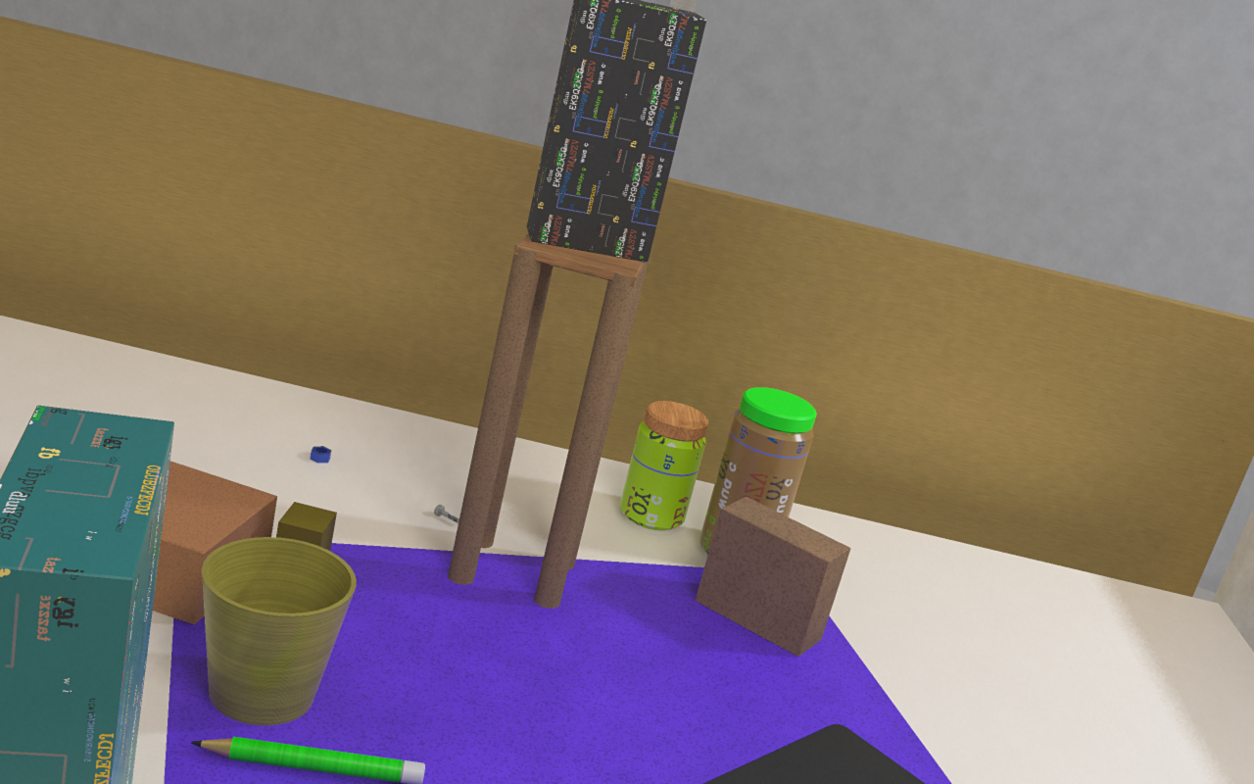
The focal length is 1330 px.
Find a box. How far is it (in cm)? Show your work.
Location: (772, 575)
Opposite edges: (710, 546), (832, 606)
Size in the image = √((832 - 710)² + (606 - 546)²) = 136 px
Actual size ≈ 10.4 cm
Depth = focal length · actual size / size in the image = 1330 · 10.4 / 136 = 101.7 cm
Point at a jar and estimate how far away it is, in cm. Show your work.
Location: (762, 454)
Opposite edges: (720, 465), (798, 486)
Size in the image = √((798 - 720)² + (486 - 465)²) = 81 px
Actual size ≈ 6.7 cm
Depth = focal length · actual size / size in the image = 1330 · 6.7 / 81 = 110.0 cm
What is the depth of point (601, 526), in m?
1.16
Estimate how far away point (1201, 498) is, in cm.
136.7
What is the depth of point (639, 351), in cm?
134.9
